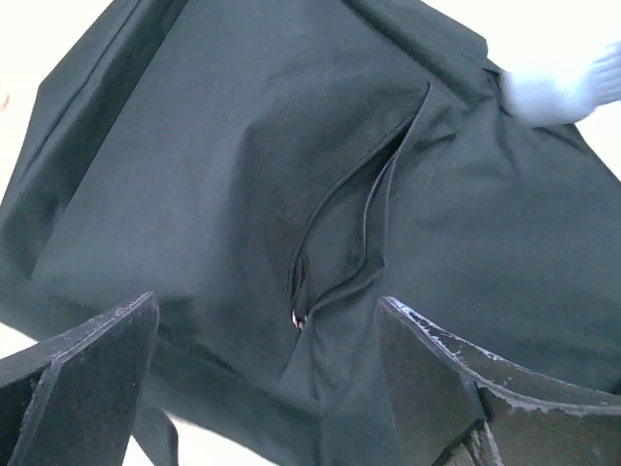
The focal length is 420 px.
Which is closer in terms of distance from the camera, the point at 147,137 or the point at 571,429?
the point at 571,429

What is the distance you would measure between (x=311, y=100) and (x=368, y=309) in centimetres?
14.4

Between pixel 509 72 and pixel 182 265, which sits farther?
pixel 509 72

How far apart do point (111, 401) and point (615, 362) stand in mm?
326

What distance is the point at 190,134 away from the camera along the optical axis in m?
0.210

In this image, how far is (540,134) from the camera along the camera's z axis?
0.335 metres

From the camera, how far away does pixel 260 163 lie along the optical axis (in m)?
0.219

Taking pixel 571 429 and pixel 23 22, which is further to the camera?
pixel 23 22

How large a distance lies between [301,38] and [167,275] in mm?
153

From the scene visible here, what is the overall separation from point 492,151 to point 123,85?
258mm

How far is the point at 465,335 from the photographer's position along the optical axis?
29.1 cm

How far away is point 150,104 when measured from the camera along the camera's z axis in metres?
0.212

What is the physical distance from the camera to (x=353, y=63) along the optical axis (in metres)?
0.254

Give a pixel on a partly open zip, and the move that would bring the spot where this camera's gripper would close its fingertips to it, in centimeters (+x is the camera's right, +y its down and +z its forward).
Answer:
(344, 243), offset (3.9, -1.8, 14.6)

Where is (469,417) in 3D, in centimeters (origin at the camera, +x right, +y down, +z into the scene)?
(2.8, 3.3, 7.6)

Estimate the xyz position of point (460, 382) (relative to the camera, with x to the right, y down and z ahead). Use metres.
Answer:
(0.028, 0.028, 0.080)

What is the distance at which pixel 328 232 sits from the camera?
29.2 cm

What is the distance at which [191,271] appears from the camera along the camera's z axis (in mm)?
207
